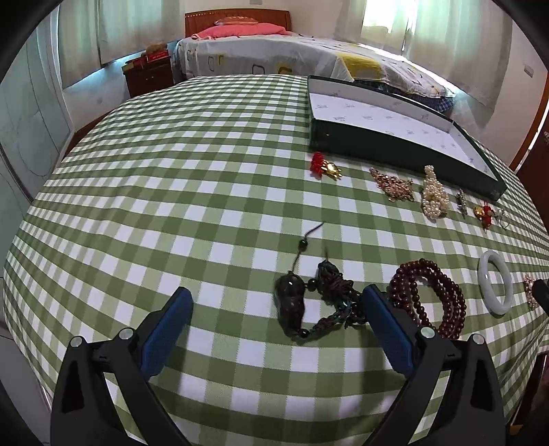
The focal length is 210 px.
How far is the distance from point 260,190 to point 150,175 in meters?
0.113

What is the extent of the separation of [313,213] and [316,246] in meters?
0.028

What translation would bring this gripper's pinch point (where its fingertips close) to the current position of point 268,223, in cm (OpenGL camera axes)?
(-0.6, 4.0, -1.7)

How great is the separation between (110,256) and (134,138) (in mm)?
192

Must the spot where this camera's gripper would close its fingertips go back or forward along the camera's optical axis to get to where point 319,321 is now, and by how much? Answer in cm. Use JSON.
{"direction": "back", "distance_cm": 2.5}

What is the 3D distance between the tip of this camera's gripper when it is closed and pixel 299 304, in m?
0.027

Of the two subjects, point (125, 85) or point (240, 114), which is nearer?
point (240, 114)

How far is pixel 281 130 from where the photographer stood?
226mm

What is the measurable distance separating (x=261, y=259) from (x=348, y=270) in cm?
5.6

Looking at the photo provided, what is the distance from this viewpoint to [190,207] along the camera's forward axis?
15.3cm

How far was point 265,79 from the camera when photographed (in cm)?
36.3

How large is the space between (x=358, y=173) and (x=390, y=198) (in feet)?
0.130

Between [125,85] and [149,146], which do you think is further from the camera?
[125,85]

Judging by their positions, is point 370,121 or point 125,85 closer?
point 370,121

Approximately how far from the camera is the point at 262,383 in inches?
3.48

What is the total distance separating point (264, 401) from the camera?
3.23 inches

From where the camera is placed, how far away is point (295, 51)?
0.522 metres

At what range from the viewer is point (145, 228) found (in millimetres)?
140

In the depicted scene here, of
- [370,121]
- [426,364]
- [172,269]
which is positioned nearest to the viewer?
[426,364]

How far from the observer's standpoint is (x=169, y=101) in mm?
304

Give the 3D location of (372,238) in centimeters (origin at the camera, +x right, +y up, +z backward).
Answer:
(7.0, -0.7, -14.4)

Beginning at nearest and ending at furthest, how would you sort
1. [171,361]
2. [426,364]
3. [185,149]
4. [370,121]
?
[426,364], [171,361], [185,149], [370,121]

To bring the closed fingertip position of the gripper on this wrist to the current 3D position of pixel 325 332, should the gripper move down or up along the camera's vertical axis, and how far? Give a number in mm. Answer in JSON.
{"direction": "down", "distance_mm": 22}

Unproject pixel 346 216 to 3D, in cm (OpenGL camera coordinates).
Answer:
(5.3, 1.0, -15.5)

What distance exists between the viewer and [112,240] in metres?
0.131

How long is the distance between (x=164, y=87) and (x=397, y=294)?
2252 mm

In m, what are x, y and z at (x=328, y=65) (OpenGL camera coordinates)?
(0.152, 0.486, -0.467)
